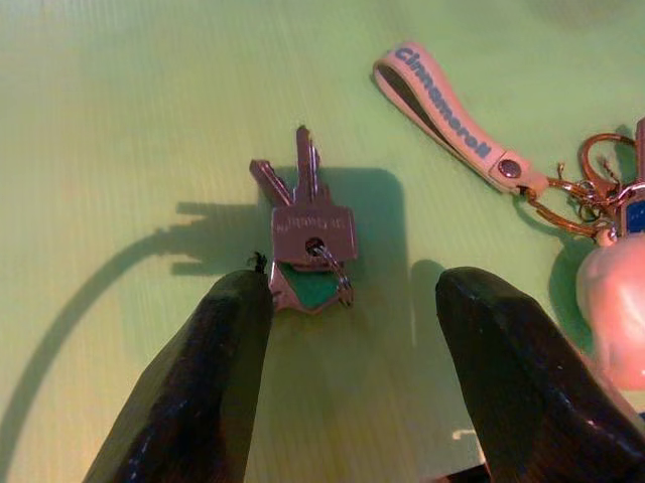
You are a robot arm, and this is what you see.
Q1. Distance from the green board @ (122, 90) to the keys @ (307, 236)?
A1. roughly 0.095 m

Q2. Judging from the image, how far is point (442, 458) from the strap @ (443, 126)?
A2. Close to 0.107 m.

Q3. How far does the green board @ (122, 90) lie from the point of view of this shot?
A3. The camera is 0.153 m from the green board @ (122, 90).

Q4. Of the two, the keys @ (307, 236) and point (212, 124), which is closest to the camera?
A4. The closer one is the keys @ (307, 236).

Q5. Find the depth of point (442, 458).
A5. About 0.119 m from the camera.

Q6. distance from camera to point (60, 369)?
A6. Around 0.121 m.

